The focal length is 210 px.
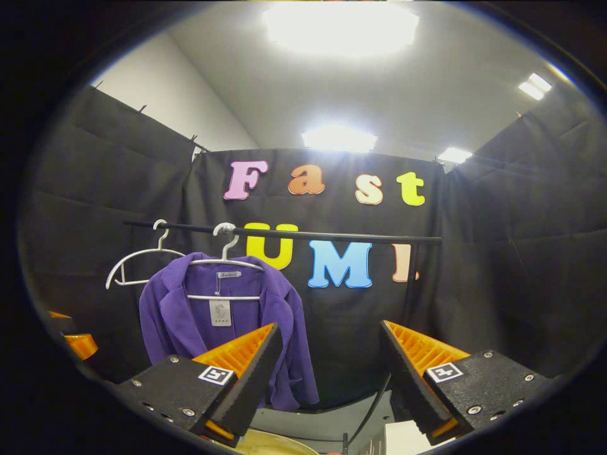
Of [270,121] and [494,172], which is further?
[270,121]

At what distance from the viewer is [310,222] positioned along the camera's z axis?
1.26m

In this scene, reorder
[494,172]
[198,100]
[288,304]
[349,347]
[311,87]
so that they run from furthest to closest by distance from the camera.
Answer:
[311,87] → [198,100] → [349,347] → [494,172] → [288,304]

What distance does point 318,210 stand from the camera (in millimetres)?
1275

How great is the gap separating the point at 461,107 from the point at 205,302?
3.24 m

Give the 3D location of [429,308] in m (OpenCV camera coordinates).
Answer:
(0.767, 0.577, 0.983)

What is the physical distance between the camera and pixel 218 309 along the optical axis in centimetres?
42.7

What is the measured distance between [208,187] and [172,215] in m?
0.34

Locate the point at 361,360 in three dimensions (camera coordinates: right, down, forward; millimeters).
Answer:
(329, 943, 969)

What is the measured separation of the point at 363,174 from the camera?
130.3 cm

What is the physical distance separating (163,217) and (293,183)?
0.93 m

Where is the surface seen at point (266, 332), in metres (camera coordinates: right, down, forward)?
(-0.030, 0.088, 0.131)

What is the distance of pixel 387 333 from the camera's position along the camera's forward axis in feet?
0.38

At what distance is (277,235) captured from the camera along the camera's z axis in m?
0.43

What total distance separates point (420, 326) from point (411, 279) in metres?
0.98

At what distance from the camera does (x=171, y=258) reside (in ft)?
3.75

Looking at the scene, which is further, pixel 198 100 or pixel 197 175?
pixel 198 100

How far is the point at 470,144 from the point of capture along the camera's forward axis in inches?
92.56

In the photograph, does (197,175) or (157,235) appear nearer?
(157,235)

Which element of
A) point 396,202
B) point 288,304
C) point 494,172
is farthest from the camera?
point 396,202

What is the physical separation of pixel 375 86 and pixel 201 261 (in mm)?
2589

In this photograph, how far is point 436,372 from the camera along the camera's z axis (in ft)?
0.17

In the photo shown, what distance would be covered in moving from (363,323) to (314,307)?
31.7 centimetres
